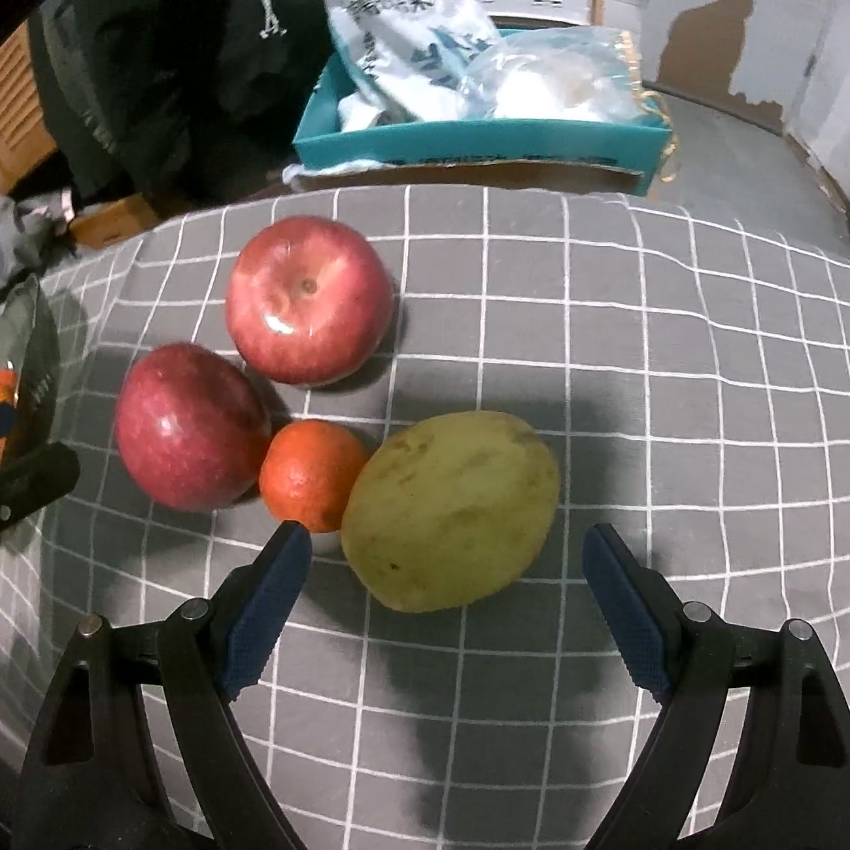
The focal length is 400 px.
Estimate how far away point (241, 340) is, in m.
0.137
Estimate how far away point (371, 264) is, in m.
0.147
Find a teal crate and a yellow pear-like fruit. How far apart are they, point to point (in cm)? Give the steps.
Teal crate: at (425, 142), depth ≈ 28.6 cm
Yellow pear-like fruit: at (451, 509), depth ≈ 11.0 cm
Gap in the image plane ≈ 26.5 cm
Depth gap = 28.6 - 11.0 = 17.6 cm
Distance = sqrt(gap in the image plane^2 + depth gap^2) = sqrt(26.5^2 + 17.6^2) = 31.8 cm
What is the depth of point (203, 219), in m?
0.206
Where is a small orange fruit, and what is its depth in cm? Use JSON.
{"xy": [313, 464], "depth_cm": 13.6}
